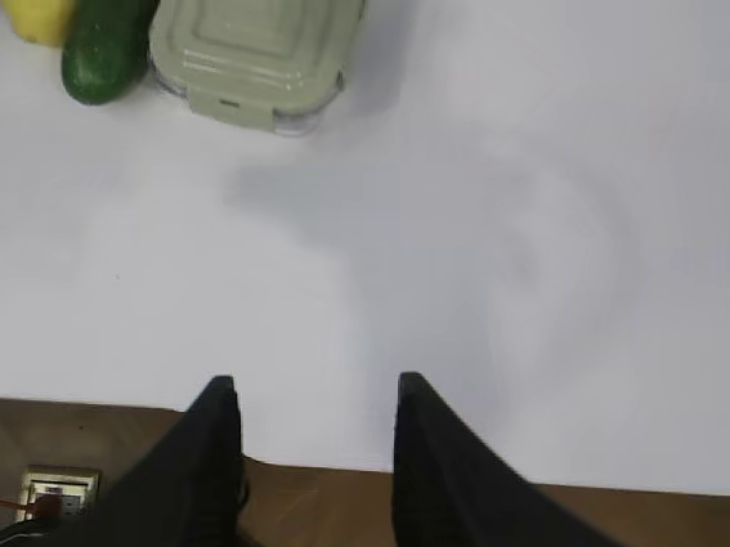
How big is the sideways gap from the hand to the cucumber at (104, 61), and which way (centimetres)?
Approximately 11.0 cm to the left.

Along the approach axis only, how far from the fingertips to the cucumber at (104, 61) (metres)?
0.274 m in the pointing direction.

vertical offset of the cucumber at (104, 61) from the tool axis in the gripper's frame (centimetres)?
Move 4.1 cm up.

